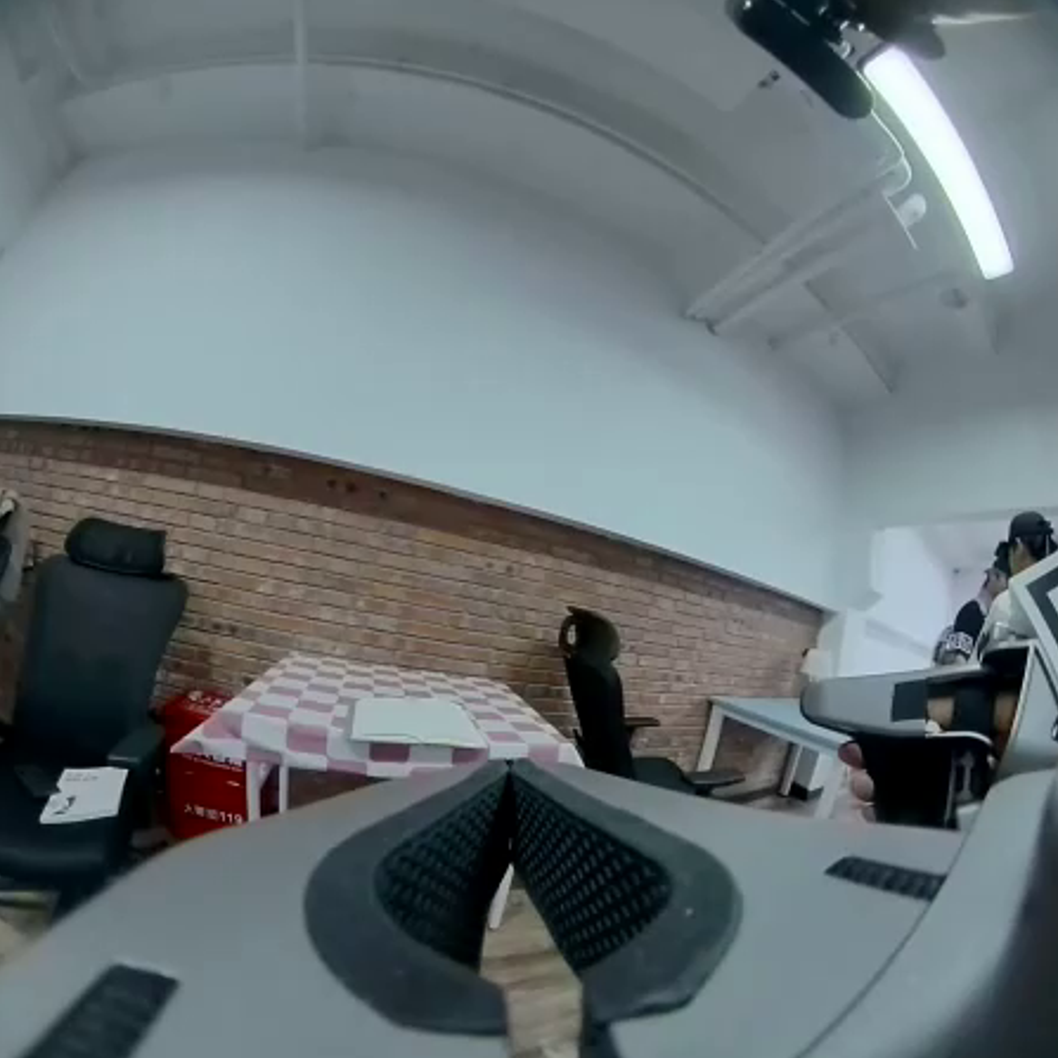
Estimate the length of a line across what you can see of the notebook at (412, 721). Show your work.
Real size ≈ 29.2 cm
Edges: (348, 718), (476, 725)
Size in pixels = √((476 − 348)² + (725 − 718)²) = 128 px
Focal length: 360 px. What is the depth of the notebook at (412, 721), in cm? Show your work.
Depth = focal length × real size ÷ size in pixels = 360 × 29.2 ÷ 128 = 82.1 cm
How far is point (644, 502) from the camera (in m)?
1.462
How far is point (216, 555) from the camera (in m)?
1.073
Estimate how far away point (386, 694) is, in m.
0.958
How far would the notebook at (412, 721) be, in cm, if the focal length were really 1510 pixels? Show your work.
Depth = focal length × real size ÷ size in pixels = 1510 × 29.2 ÷ 128 = 344.5 cm
